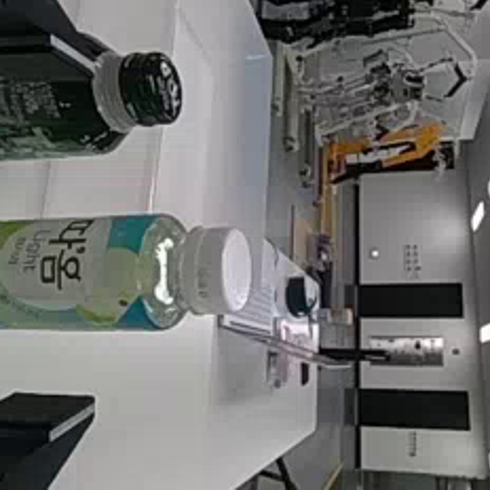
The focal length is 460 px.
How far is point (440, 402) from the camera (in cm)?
780.1
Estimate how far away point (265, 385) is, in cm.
119.9
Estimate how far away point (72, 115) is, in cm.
23.4
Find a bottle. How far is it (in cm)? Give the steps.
Location: (106, 273)
Edge pixels: (89, 218), (89, 328)
Size in pixels = 328 - 218 = 110 px
True size ≈ 5.0 cm
Distance from the camera = focal length * true size / size in pixels = 460 * 5.0 / 110 = 20.9 cm
